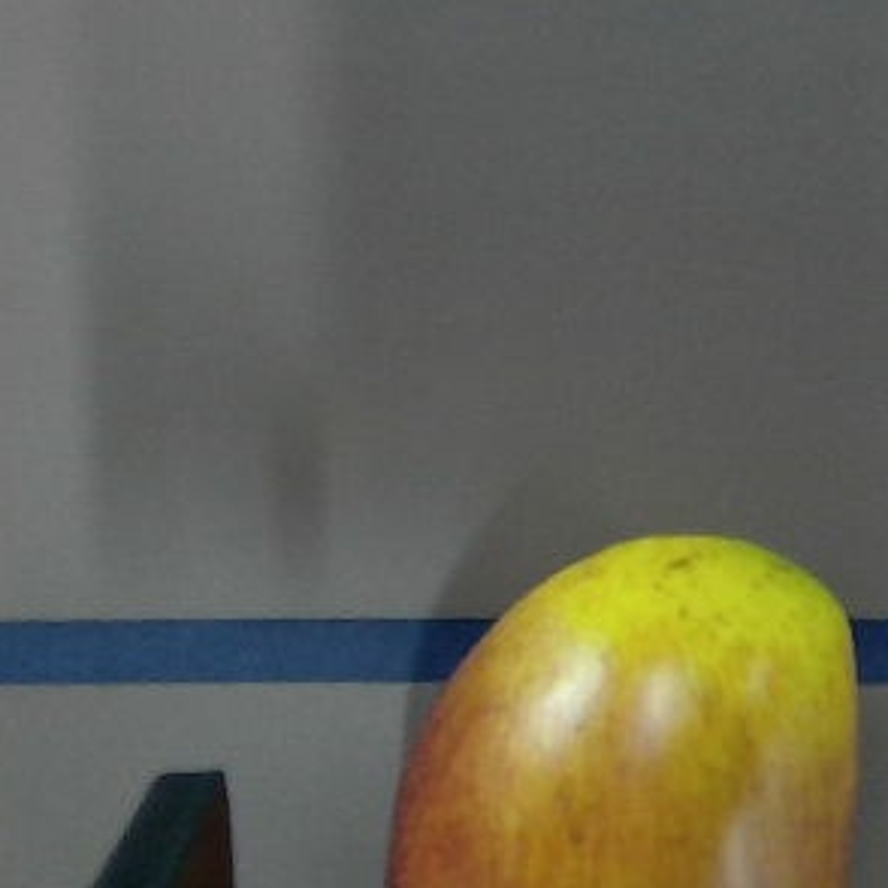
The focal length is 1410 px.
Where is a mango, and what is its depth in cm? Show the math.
Pixel: (620, 838)
Edges: (397, 807), (853, 807)
Size in pixels = 853 - 397 = 456 px
Actual size ≈ 6.1 cm
Depth = focal length × actual size / size in pixels = 1410 × 6.1 / 456 = 18.9 cm
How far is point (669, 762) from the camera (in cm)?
17.7
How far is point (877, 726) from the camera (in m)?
0.22
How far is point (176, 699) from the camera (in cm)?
22.2
